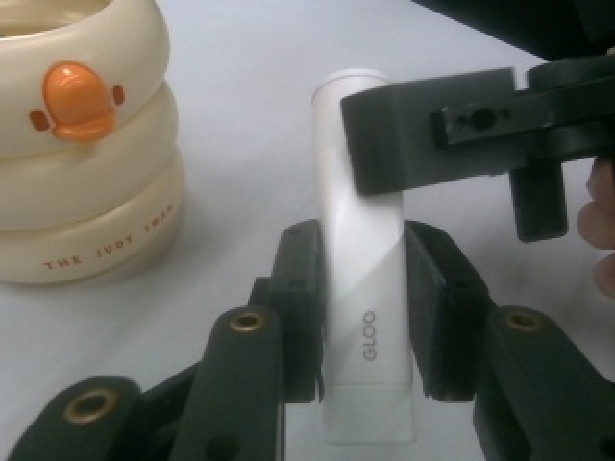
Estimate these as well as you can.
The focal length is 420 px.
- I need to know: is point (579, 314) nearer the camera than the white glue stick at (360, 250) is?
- no
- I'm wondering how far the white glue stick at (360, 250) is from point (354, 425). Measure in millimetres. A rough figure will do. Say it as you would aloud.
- thirty-five millimetres
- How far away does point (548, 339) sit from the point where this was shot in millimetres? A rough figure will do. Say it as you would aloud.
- sixty-two millimetres
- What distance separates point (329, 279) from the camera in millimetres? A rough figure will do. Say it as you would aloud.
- eighty-seven millimetres
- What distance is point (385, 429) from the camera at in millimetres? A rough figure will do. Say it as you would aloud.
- eighty-three millimetres
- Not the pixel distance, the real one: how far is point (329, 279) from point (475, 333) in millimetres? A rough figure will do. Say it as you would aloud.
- thirty millimetres
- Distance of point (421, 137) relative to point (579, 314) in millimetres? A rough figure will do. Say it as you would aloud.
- one hundred eighty-two millimetres
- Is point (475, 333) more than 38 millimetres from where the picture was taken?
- yes
